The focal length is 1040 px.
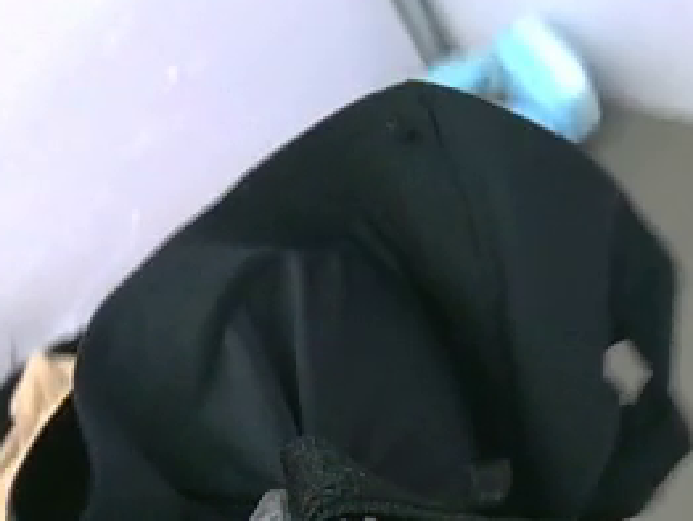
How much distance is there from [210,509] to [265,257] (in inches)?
1.57

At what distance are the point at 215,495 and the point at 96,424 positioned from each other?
20 mm

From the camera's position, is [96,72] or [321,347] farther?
[96,72]

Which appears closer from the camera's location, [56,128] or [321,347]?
[321,347]

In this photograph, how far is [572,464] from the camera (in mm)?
169

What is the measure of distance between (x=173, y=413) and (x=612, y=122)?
75.2 centimetres

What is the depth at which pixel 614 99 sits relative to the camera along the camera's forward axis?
2.861ft

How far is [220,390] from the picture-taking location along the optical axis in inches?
6.06

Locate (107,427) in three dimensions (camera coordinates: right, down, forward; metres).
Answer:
(-0.035, 0.025, 0.151)

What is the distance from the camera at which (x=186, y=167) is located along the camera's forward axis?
0.87m

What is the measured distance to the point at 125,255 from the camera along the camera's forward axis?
0.86 metres

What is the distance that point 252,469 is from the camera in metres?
0.15

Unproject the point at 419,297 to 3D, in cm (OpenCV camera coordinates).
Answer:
(1.2, 0.7, 17.6)

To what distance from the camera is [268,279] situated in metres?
0.16

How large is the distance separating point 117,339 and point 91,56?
2.190ft

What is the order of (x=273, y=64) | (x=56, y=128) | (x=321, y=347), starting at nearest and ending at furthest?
(x=321, y=347), (x=56, y=128), (x=273, y=64)

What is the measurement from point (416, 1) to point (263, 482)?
0.84 metres

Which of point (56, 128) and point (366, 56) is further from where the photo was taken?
point (366, 56)

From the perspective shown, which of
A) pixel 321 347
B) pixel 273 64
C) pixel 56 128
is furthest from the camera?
pixel 273 64

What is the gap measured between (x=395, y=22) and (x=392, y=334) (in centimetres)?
82.4

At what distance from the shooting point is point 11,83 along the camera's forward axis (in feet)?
2.48

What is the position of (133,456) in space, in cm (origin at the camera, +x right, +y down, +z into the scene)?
(-3.1, 2.9, 15.0)

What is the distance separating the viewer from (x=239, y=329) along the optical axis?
0.516 ft
